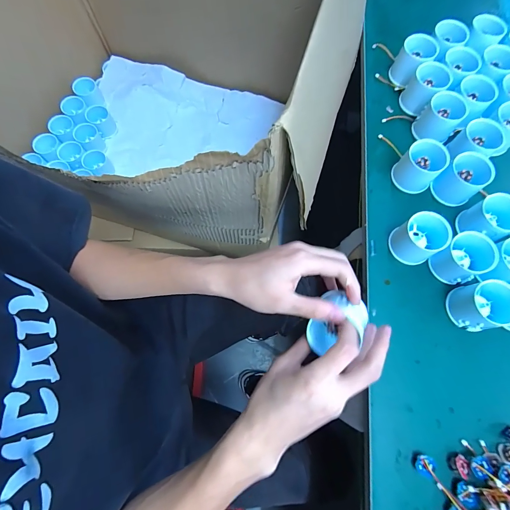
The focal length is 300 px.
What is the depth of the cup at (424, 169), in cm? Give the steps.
Edge pixels: (441, 143), (399, 190)
Real size ~ 8.7 cm
Size in pixels = sqrt((441 - 399)**2 + (190 - 143)**2) = 63 px
Depth = focal length * real size / size in pixels = 300 * 8.7 / 63 = 41.4 cm
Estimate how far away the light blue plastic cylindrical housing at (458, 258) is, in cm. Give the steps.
Edge pixels: (432, 273), (494, 243)
Real size ~ 8.7 cm
Size in pixels = sqrt((494 - 432)**2 + (273 - 243)**2) = 69 px
Depth = focal length * real size / size in pixels = 300 * 8.7 / 69 = 37.8 cm
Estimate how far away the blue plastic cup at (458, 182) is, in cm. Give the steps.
Edge pixels: (436, 199), (488, 158)
Real size ~ 9.1 cm
Size in pixels = sqrt((488 - 436)**2 + (199 - 158)**2) = 66 px
Depth = focal length * real size / size in pixels = 300 * 9.1 / 66 = 41.4 cm
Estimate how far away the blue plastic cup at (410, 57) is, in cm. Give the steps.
Edge pixels: (389, 79), (434, 38)
Real size ~ 9.7 cm
Size in pixels = sqrt((434 - 389)**2 + (79 - 38)**2) = 61 px
Depth = focal length * real size / size in pixels = 300 * 9.7 / 61 = 47.7 cm
